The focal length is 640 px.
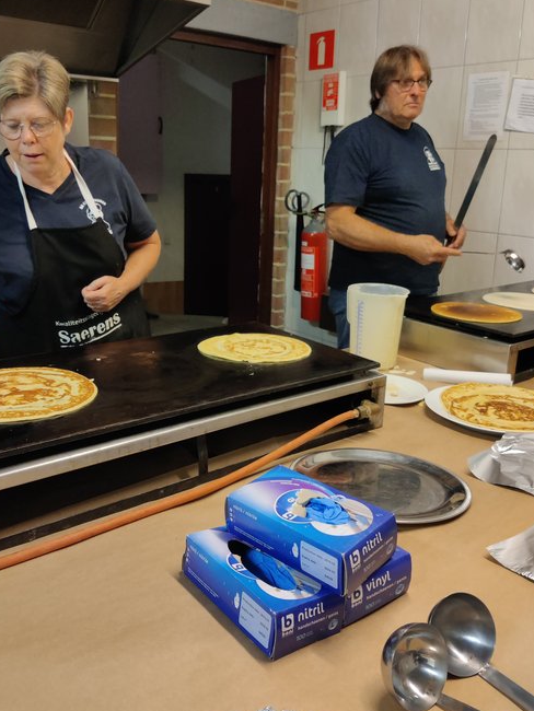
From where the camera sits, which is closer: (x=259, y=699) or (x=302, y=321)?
(x=259, y=699)

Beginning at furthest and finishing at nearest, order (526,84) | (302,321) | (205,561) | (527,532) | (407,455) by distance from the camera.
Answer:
1. (302,321)
2. (526,84)
3. (407,455)
4. (527,532)
5. (205,561)

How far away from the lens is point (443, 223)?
2.43 meters

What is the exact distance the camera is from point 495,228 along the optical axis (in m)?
2.91

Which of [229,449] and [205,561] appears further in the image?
[229,449]

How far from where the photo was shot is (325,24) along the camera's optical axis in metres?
3.54

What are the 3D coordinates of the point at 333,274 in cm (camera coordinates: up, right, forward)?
(31, 25, 245)

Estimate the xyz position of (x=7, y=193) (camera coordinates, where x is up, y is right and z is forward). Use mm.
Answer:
(405, -648, 1570)

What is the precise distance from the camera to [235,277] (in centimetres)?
438

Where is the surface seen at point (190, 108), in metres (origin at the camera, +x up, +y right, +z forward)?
(2.17, -0.67, 5.54)

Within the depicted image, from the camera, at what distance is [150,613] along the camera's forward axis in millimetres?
744

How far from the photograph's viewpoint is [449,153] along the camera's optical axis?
3042 mm

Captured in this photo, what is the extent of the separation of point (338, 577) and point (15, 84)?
1.34m

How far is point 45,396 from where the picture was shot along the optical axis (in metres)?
1.00

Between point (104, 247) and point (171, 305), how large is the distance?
162 inches

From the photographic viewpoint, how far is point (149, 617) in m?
0.74

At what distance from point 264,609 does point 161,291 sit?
5167 millimetres

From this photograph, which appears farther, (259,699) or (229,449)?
(229,449)

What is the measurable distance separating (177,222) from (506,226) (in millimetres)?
3401

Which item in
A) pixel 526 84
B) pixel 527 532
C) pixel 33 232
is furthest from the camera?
pixel 526 84

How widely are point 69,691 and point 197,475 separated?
1.47ft

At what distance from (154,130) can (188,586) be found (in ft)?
16.5

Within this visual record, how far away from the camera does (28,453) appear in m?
0.85
